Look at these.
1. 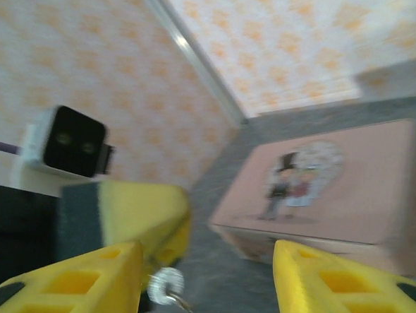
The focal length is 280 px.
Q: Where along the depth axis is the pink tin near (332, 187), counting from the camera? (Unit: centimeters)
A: around 31.5 cm
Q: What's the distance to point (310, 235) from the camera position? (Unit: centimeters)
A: around 28.6 cm
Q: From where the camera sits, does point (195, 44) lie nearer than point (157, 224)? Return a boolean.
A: false
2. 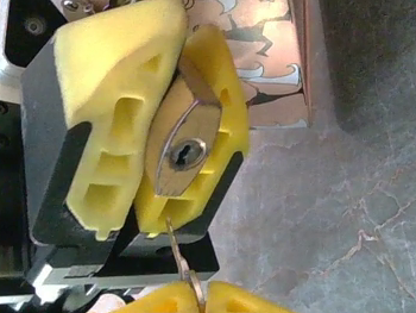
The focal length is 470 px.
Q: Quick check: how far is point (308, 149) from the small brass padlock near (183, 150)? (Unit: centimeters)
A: around 17.5 cm
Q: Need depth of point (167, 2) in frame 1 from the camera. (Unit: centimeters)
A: around 74.7 cm
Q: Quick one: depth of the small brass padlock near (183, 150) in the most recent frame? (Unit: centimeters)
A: around 11.6 cm
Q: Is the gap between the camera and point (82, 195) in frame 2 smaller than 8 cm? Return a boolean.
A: false
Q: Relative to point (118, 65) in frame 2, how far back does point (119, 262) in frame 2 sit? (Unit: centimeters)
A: around 4.1 cm
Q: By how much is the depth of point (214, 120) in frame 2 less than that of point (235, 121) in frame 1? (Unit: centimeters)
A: 78.4 cm
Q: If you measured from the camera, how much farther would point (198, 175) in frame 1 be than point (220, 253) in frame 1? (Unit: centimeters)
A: around 36.2 cm
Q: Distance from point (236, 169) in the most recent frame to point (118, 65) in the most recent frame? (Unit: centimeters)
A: around 5.2 cm
